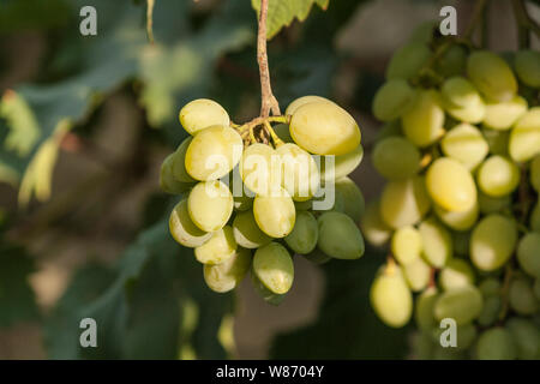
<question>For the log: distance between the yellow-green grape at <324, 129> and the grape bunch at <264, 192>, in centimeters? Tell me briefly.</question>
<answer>It comes to 3.1 cm.</answer>
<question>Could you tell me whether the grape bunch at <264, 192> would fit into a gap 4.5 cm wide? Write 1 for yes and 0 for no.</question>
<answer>0</answer>
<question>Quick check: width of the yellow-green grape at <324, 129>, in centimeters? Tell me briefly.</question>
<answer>roughly 1.9 cm</answer>
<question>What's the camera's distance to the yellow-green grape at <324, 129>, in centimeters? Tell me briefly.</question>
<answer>The camera is 33.1 cm from the yellow-green grape at <324, 129>.</answer>
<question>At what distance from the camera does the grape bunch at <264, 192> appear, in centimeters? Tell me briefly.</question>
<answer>Around 32.6 cm.</answer>
